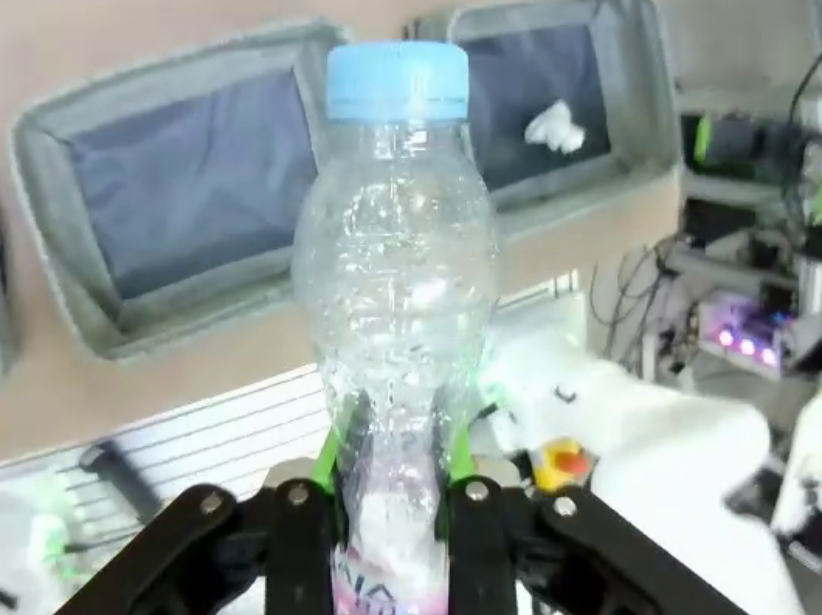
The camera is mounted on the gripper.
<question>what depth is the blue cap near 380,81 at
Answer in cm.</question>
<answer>9.7</answer>
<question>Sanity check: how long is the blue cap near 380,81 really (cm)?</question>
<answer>2.7</answer>
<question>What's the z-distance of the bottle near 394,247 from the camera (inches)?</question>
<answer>3.9</answer>
